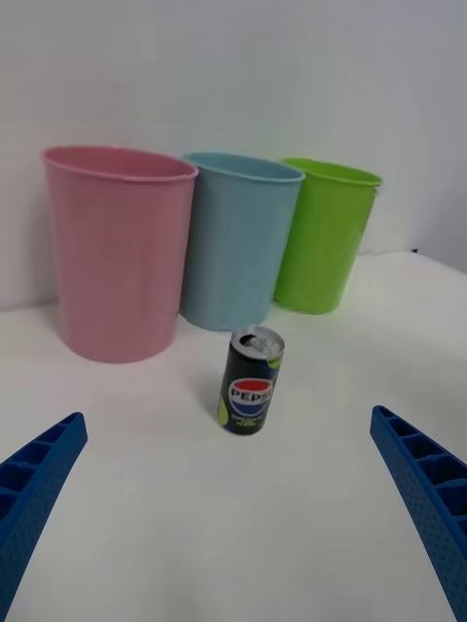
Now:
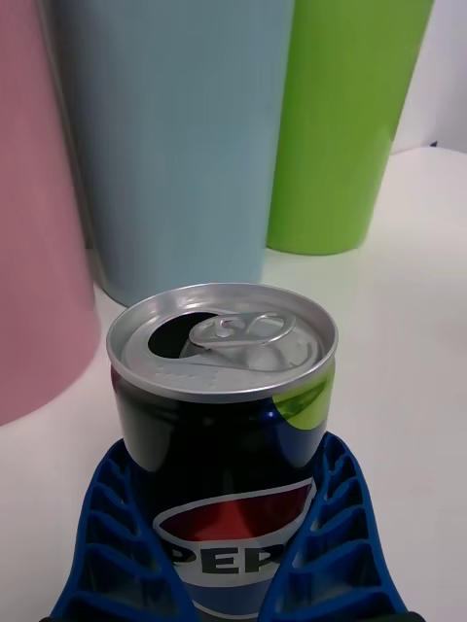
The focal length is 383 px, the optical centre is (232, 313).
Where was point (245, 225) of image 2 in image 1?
[262, 288]
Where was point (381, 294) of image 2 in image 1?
[334, 339]
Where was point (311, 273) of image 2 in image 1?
[297, 321]
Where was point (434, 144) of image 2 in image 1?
[415, 250]
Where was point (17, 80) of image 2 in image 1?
[185, 223]
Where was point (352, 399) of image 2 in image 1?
[300, 381]
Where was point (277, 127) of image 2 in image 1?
[285, 243]
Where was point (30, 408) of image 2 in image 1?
[146, 356]
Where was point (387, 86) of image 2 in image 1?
[349, 228]
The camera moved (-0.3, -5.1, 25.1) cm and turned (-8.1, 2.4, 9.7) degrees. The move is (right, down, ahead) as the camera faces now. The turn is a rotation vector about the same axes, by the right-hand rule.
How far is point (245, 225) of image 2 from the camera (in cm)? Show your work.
Same point in image 1: (262, 288)
Lens distortion: small
With the camera's turn undone = (262, 288) rotated by (8.1, -2.4, -9.7) degrees = (237, 230)
Shift in x = 237 - 245 = -8 px, too small to triangulate
Estimated depth ≈ 27.9 cm
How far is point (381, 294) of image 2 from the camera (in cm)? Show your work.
Same point in image 1: (334, 339)
Lens distortion: small
With the camera's turn undone = (334, 339) rotated by (8.1, -2.4, -9.7) degrees = (316, 269)
Shift in x = 316 - 381 = -65 px
Pixels from centre = 316 - 232 = 84 px
Depth = (focal length · move right - pixels from centre · move ahead) / shift = (383 · (-0.3) - 84 · 25.1) / (-65) = (-114.9 - 2108.4) / (-65) = -2223.3 / (-65) = 34.2 cm
